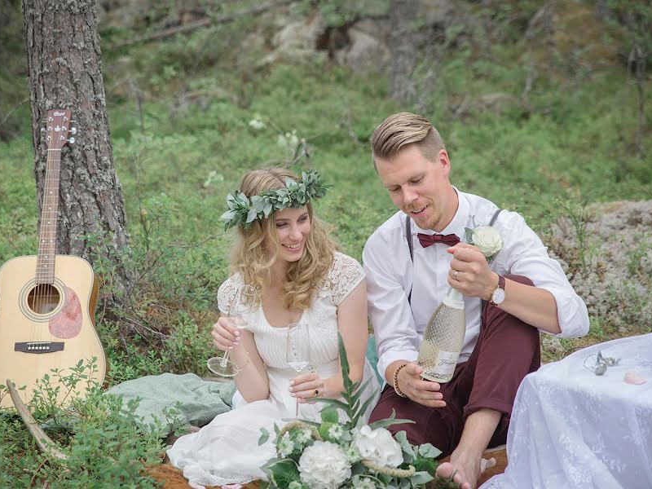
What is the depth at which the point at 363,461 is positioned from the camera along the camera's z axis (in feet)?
8.21

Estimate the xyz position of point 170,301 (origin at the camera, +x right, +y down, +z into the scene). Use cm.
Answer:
(-115, 42, 524)

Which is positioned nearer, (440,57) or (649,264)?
(649,264)

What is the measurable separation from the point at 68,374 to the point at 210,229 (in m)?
2.68

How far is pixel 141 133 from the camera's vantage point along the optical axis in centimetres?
924

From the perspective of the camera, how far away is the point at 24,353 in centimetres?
422

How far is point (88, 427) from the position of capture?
3370 mm

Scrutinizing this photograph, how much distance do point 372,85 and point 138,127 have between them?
3869 mm

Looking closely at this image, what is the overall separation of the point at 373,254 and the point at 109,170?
2.13m

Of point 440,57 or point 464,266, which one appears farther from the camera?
point 440,57

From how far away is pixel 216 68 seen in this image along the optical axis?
12.7 metres

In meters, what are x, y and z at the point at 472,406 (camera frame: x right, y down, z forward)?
(0.65, 0.72, 3.18)

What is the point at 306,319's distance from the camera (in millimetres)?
3719

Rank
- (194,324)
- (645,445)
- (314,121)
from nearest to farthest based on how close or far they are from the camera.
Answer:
1. (645,445)
2. (194,324)
3. (314,121)

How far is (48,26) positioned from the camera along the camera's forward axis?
4.61m

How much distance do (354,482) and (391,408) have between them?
103 cm

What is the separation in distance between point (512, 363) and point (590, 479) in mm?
746

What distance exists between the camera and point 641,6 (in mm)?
9808

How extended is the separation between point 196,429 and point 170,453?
34cm

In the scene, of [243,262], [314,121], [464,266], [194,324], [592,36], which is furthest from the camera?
[592,36]

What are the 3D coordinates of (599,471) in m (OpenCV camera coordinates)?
(0.93, 0.78, 2.45)

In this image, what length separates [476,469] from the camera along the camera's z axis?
3046 mm

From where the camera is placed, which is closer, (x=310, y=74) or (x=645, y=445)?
(x=645, y=445)
